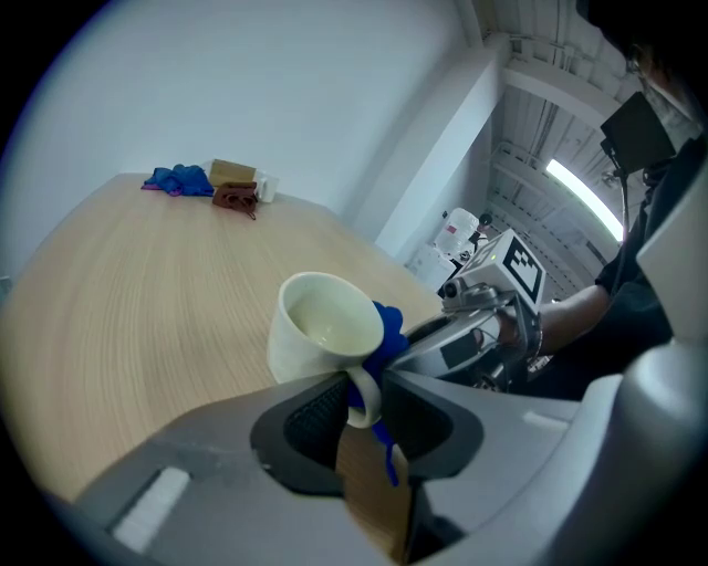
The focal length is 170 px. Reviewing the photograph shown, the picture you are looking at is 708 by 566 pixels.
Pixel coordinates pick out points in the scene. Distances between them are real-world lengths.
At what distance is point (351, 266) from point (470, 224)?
1.217m

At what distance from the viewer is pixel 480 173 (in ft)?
5.869

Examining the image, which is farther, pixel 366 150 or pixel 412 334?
pixel 366 150

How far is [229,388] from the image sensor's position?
0.111m

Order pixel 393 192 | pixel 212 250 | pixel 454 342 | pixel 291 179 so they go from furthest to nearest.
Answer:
pixel 393 192, pixel 291 179, pixel 212 250, pixel 454 342

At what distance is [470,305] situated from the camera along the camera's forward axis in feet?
0.466

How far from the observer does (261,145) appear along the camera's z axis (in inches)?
20.26

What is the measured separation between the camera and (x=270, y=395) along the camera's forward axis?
2.64 inches

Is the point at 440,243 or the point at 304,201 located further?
the point at 440,243

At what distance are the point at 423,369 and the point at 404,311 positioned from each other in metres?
0.274

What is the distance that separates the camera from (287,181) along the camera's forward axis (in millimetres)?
701

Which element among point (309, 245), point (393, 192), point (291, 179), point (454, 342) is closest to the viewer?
point (454, 342)

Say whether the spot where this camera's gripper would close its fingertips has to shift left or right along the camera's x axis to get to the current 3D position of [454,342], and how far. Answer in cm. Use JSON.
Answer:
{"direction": "right", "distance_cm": 6.6}

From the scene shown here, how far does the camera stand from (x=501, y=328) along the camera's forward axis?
113 millimetres

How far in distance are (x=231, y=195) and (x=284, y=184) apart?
1.465 ft

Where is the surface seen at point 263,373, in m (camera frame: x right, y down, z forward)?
(-0.089, 0.086, 0.139)

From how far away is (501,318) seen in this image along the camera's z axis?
0.113 metres

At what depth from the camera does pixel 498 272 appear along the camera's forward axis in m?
0.114

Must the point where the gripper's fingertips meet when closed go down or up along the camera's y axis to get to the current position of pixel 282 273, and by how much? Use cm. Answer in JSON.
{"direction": "up", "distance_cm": 7.2}

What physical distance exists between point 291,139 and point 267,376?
0.863 m

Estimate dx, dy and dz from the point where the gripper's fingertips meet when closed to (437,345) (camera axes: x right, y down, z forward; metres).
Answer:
(0.053, -0.007, 0.005)

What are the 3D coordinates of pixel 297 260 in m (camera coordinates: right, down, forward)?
(-0.121, -0.049, 0.328)

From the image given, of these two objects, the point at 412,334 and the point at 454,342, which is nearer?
the point at 454,342

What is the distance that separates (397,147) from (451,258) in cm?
91.2

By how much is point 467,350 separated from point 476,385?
0.246 ft

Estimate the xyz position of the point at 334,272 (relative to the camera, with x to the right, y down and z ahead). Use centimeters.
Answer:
(-4.7, -2.6, 36.0)

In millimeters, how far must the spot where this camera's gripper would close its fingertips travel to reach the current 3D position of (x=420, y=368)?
41
